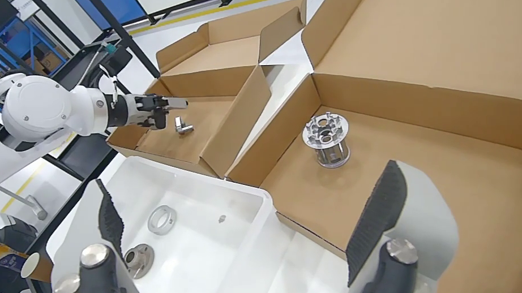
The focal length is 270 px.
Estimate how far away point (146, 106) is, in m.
0.48
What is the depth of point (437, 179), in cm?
29.1
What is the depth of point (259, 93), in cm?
49.1
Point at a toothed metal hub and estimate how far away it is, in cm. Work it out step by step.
Location: (324, 134)
Edges: (303, 141), (344, 139)
Size in the image = √((344 - 303)² + (141 - 139)²) = 41 px
Physical size ≈ 5.0 cm
Depth = focal length · physical size / size in the image = 270 · 5.0 / 41 = 32.9 cm
